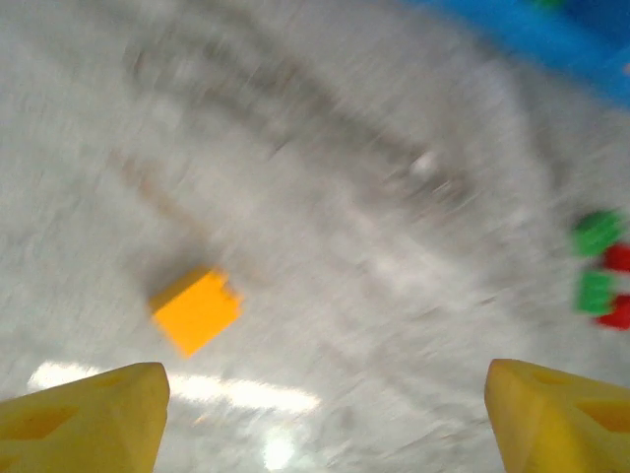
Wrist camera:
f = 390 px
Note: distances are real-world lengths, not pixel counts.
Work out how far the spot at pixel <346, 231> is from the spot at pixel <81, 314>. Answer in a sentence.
The vector from the spot at pixel <346, 231> to the spot at pixel <81, 314> has a length of 17.7 cm.
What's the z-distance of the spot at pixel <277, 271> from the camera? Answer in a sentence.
The spot at pixel <277, 271> lies at roughly 26.6 cm from the camera.
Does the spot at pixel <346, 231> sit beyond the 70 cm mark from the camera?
No
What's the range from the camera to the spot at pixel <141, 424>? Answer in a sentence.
From the lens, the spot at pixel <141, 424> is about 8.1 cm away.
